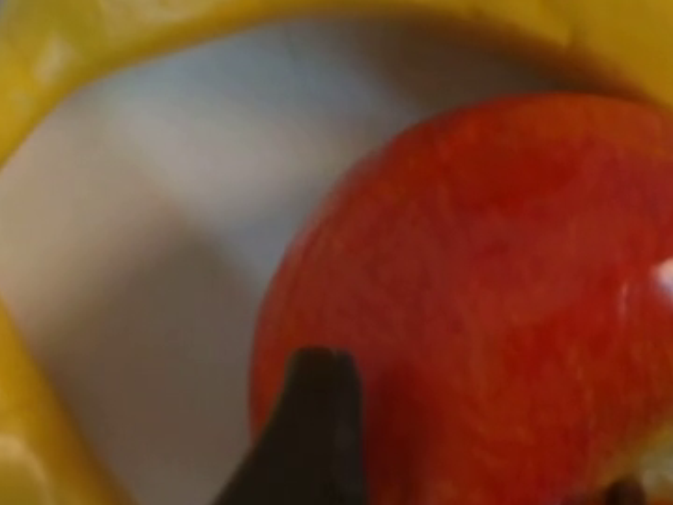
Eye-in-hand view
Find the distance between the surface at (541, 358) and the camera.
11.2 centimetres

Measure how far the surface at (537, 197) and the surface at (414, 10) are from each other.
5.2 centimetres

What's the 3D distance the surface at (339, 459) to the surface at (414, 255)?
3.6 centimetres

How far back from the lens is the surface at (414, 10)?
16.0 centimetres

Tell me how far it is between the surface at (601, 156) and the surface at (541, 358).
2.4 centimetres

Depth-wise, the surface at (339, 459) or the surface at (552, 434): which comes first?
the surface at (339, 459)

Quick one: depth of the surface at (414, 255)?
11.9 centimetres

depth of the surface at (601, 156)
12.1 centimetres

